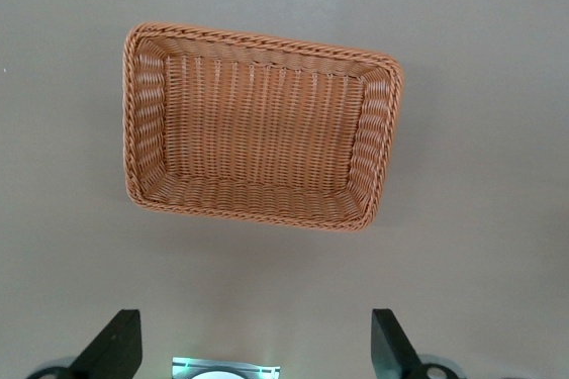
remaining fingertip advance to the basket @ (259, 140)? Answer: 16.0 inches
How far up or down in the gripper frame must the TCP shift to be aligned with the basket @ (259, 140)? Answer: 2.7 inches up
